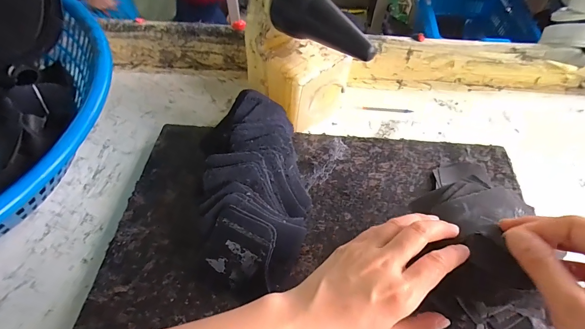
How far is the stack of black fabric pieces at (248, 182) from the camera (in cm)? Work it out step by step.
Endpoints: (260, 93), (245, 298)
Real size ≈ 23.1 cm
Size in the image = sqrt((260 - 245)^2 + (298 - 93)^2) = 206 px
Focal length ≈ 300 px
Distance = focal length * real size / size in the image = 300 * 23.1 / 206 = 33.6 cm
